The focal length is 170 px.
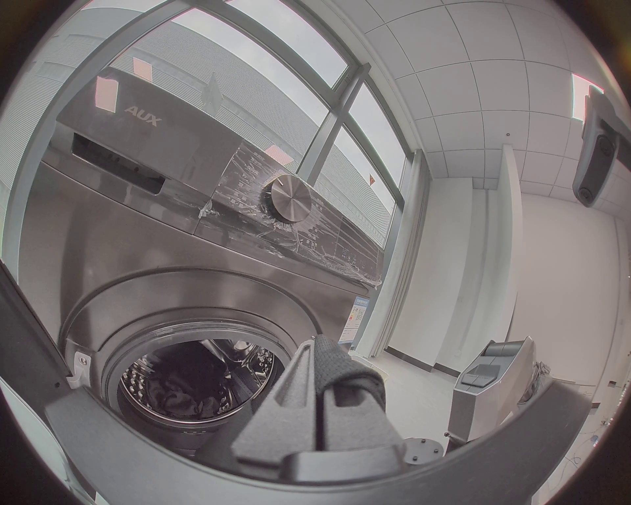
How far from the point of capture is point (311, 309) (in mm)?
261

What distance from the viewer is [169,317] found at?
0.144 m

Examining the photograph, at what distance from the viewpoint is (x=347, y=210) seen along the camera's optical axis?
1.505 meters

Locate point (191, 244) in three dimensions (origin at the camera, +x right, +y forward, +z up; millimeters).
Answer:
(-120, 144, 8)

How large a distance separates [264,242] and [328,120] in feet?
4.601

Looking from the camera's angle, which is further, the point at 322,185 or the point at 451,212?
the point at 451,212

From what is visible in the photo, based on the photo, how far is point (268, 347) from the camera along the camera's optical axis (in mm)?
225

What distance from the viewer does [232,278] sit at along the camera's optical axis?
18.6 centimetres

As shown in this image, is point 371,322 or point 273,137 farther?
point 371,322

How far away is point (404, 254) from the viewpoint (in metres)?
1.834

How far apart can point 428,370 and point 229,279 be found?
100.27 inches

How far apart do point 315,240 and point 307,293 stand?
79 mm

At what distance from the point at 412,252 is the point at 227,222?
2.252 metres

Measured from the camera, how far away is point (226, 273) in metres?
0.179

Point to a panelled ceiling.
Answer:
(487, 72)

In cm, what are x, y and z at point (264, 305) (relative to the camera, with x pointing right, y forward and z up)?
(-6.9, 22.0, -7.3)

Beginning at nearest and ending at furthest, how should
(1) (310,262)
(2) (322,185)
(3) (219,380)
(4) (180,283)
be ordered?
(4) (180,283)
(1) (310,262)
(3) (219,380)
(2) (322,185)

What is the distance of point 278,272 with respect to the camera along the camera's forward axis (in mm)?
213
